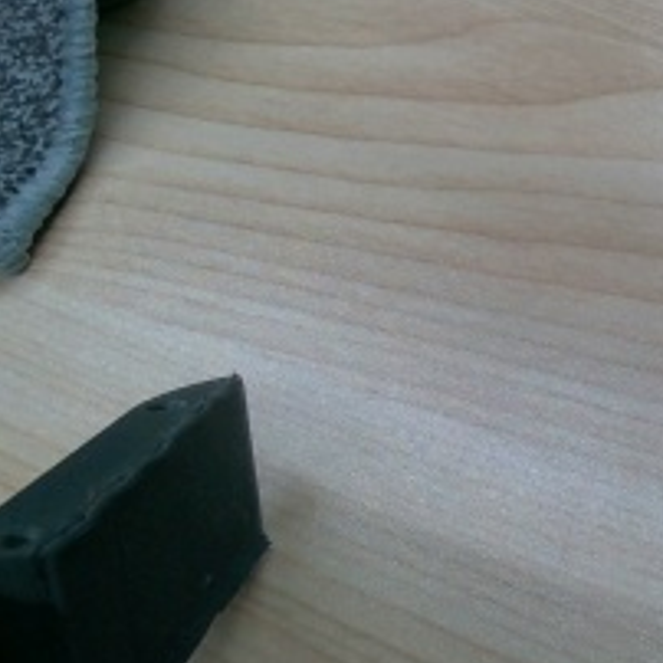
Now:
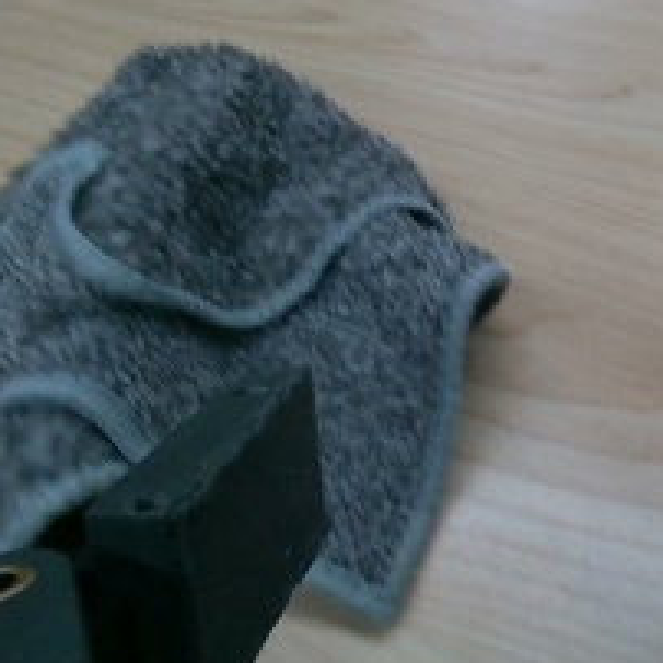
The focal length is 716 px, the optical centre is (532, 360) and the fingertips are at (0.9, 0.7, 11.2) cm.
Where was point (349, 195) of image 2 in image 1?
out of view
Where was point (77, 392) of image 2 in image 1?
out of view
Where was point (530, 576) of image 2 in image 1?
[210, 215]
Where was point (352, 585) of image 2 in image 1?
out of view
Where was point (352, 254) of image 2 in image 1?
out of view
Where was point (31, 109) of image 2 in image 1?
out of view
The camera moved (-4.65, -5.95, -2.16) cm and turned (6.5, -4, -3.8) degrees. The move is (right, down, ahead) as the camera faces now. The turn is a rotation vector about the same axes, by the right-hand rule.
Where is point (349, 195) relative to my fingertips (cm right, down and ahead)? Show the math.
Same point in image 1: out of view, so can't triangulate
Depth by eye ≈ 17.3 cm
Right of the camera = (x - centre x) * depth / focal length = (349 - 532) * 17.3 / 716 = -4.4 cm
Down from the camera = (y - centre y) * depth / focal length = (195 - 360) * 17.3 / 716 = -4.0 cm
Offset = (right, down, depth) - fingertips = (-4.4, -4.0, 17.3) - (0.9, 0.7, 11.2) = (-5.3, -4.7, 6.1) cm
Would the fingertips close on that exact spot? no
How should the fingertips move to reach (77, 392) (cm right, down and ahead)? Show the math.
Same point in image 1: out of view, so can't triangulate
Depth by eye ≈ 12.3 cm
Right of the camera = (x - centre x) * depth / focal length = (77 - 532) * 12.3 / 716 = -7.8 cm
Down from the camera = (y - centre y) * depth / focal length = (392 - 360) * 12.3 / 716 = 0.5 cm
Offset = (right, down, depth) - fingertips = (-7.8, 0.5, 12.3) - (0.9, 0.7, 11.2) = (-8.7, -0.2, 1.1) cm
Would the fingertips close on that exact spot? no
